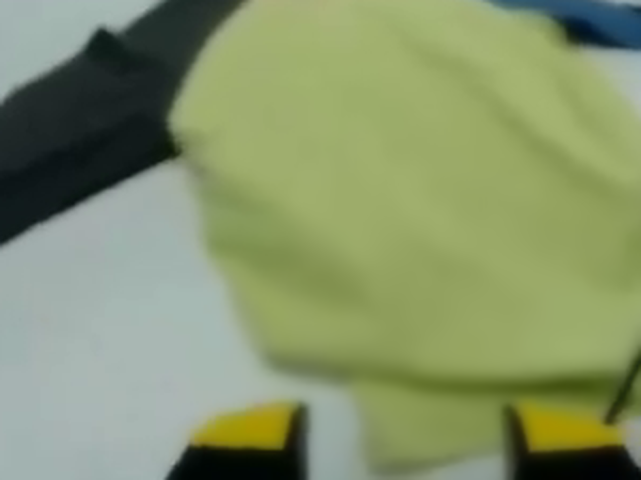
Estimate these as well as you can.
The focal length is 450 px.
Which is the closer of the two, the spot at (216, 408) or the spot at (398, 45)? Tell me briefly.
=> It looks like the spot at (216, 408) is nearer.
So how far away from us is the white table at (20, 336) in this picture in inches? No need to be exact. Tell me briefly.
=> The depth is 7 inches.
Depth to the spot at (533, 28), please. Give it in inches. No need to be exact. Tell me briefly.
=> 13 inches, roughly.
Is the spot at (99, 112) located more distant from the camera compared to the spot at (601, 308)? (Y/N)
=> Y
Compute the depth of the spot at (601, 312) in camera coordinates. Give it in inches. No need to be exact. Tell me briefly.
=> Roughly 7 inches.
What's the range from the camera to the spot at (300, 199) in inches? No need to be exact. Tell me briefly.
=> Close to 8 inches.
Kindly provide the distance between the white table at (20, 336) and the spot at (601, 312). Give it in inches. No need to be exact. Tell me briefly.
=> It comes to 11 inches.
